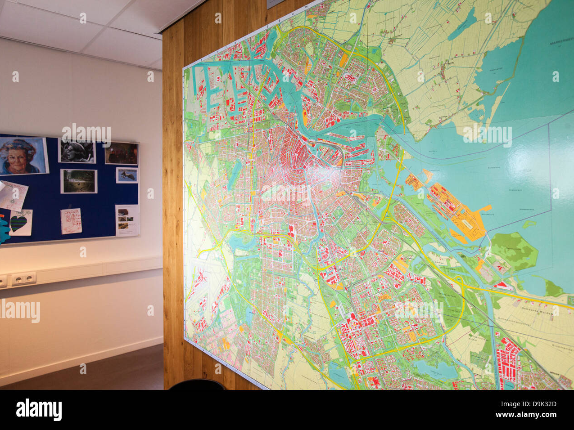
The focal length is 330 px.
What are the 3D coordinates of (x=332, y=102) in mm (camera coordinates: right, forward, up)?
(190, 1388, 474)

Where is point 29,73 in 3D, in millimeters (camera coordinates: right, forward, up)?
(-2355, 3008, 1292)

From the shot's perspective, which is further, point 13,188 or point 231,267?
point 13,188

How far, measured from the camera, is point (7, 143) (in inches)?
114

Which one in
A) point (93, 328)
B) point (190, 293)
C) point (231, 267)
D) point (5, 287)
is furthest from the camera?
point (93, 328)

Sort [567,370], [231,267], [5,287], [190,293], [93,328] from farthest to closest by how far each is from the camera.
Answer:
[93,328] → [5,287] → [190,293] → [231,267] → [567,370]

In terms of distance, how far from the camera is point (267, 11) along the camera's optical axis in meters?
1.69

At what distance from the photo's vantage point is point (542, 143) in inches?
35.5

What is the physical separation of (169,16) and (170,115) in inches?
28.0

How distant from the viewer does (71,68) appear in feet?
10.6

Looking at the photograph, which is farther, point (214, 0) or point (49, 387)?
point (49, 387)

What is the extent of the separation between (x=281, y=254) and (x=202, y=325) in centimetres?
94

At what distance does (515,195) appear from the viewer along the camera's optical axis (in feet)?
3.12

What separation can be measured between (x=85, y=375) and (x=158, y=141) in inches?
99.4

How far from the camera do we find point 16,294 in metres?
2.98

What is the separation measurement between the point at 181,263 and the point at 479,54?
214cm

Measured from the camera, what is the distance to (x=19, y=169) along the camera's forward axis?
295 centimetres

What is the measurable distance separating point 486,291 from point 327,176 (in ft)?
2.35

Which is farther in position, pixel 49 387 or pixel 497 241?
pixel 49 387

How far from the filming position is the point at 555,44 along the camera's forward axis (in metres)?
0.88

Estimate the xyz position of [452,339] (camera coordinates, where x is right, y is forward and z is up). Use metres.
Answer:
(0.54, 1.07, -0.40)

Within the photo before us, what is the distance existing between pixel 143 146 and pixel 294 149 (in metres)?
2.76

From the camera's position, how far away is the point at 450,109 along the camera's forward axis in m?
1.06
